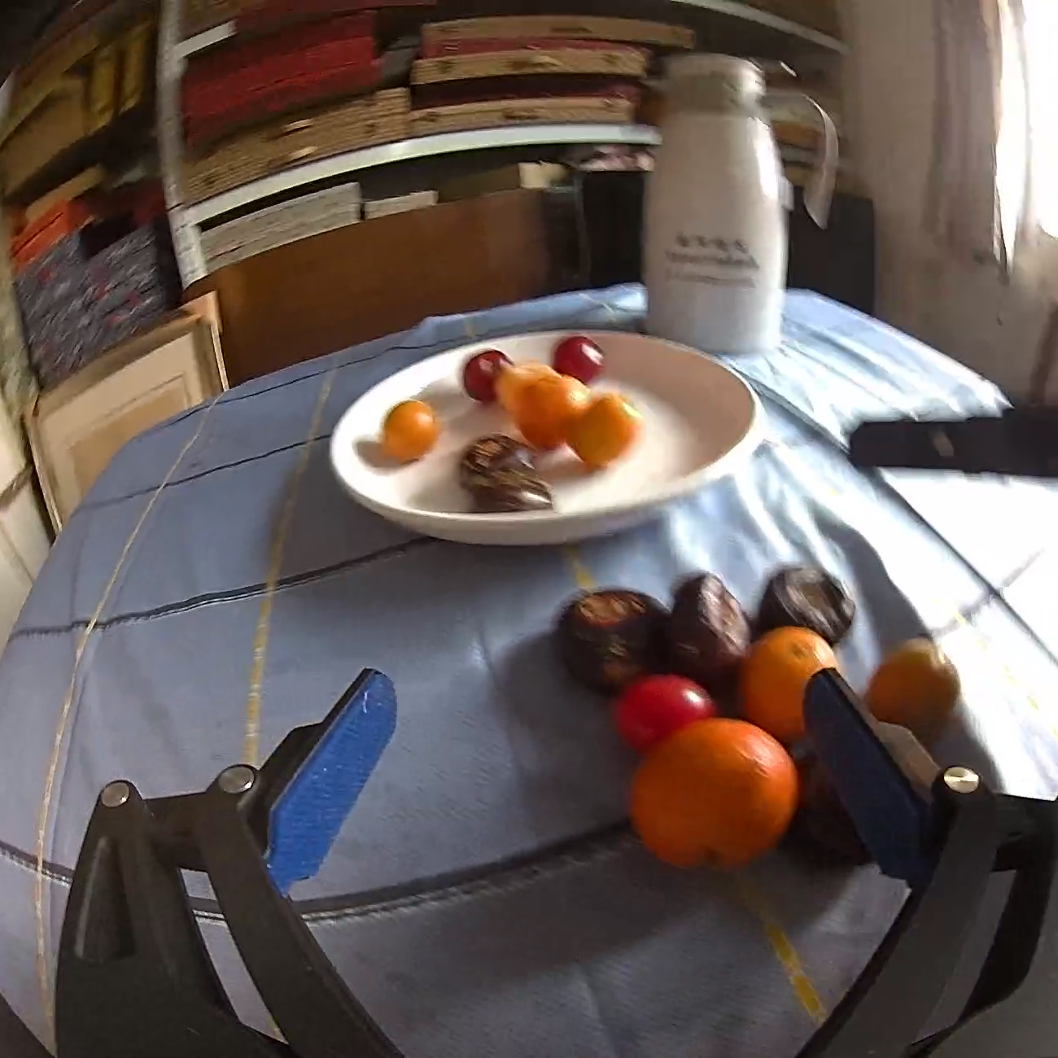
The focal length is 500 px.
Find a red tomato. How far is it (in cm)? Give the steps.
Pixel: (653, 706)
Endpoints: (616, 729), (698, 685)
Size in the image = sqrt((698 - 616)^2 + (729 - 685)^2) = 93 px
Physical size ≈ 2.8 cm
Depth = focal length * physical size / size in the image = 500 * 2.8 / 93 = 15.1 cm
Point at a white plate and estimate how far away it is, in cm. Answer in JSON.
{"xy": [697, 413], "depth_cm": 31.5}
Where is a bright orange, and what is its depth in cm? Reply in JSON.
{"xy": [716, 795], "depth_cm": 10.8}
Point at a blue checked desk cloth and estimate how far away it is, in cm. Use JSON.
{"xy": [485, 902], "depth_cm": 11.6}
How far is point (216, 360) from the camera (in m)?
0.796
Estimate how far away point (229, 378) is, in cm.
85.9
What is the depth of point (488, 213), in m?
0.933
